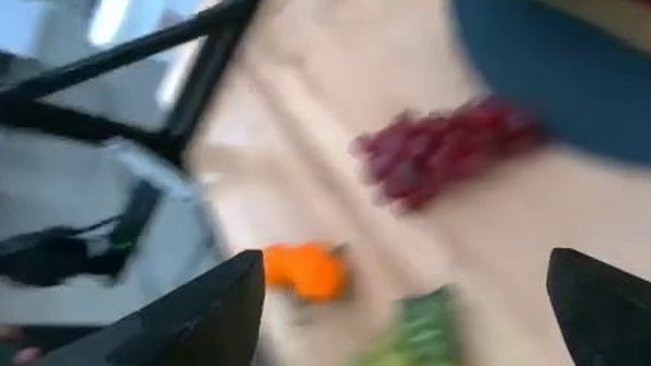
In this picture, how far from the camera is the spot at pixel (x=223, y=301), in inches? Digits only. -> 3.2
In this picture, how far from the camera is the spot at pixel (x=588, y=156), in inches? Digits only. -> 11.5
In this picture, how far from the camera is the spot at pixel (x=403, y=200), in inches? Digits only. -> 14.9
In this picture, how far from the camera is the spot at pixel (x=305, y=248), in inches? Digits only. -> 17.0
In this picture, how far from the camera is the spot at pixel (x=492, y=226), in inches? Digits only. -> 13.2
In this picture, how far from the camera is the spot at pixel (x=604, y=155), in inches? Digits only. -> 11.1
